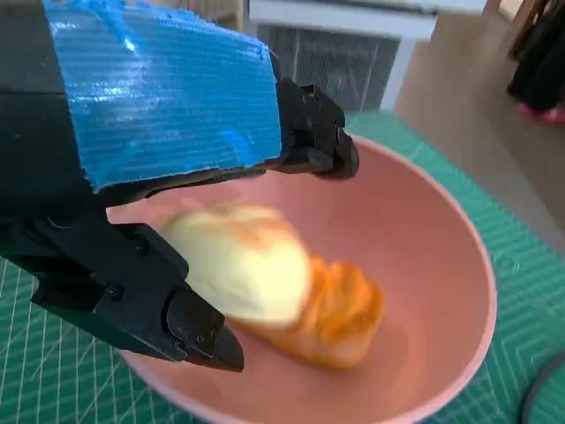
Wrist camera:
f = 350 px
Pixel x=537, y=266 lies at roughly 30.4 cm from the camera.
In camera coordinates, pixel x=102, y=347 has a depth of 22.0 cm.
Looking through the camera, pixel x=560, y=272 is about 30.1 cm away.
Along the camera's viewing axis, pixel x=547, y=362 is 23.8 cm out.
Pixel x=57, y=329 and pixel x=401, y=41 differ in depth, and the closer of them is pixel x=57, y=329.
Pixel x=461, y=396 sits 21.7 cm from the camera.
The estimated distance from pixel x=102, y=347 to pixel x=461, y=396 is 23.0 cm.
